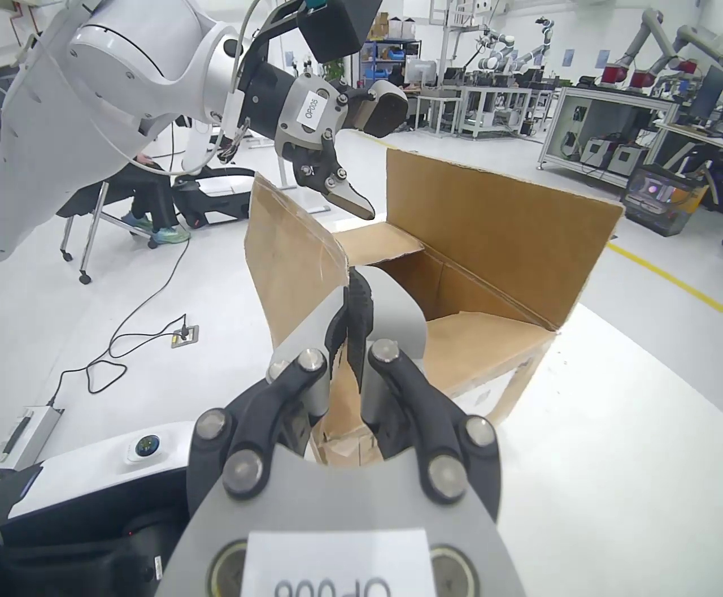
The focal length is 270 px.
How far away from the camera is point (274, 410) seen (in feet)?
0.23

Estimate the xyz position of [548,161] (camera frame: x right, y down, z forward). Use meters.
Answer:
(2.446, -1.600, 3.193)

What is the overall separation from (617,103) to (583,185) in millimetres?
883

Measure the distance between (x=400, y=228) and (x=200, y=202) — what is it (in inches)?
82.24

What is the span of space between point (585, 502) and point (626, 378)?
8.68 inches

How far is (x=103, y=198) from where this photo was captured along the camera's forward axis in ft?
5.10

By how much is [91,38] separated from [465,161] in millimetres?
3839

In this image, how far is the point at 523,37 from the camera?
4.37 m

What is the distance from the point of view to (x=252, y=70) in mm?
210

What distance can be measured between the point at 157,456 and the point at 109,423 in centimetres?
63.0

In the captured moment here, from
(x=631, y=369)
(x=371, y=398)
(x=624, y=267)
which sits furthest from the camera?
(x=624, y=267)

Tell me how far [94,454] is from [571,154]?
163.33 inches

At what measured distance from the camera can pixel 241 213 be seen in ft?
7.21

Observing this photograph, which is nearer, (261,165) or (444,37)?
(261,165)

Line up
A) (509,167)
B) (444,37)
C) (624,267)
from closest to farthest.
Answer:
(624,267)
(509,167)
(444,37)

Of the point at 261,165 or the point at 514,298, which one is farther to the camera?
the point at 261,165

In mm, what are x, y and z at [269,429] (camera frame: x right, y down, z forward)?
(-20, 33, 64)

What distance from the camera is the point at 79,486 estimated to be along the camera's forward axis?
1.673 feet

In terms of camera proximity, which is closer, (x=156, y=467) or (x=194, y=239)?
(x=156, y=467)

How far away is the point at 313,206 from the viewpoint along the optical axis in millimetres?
2349

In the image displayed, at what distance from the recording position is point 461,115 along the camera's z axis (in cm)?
433.2

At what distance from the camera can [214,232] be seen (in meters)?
2.07

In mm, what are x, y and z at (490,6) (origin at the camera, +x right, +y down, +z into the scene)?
(2639, -5388, 4602)
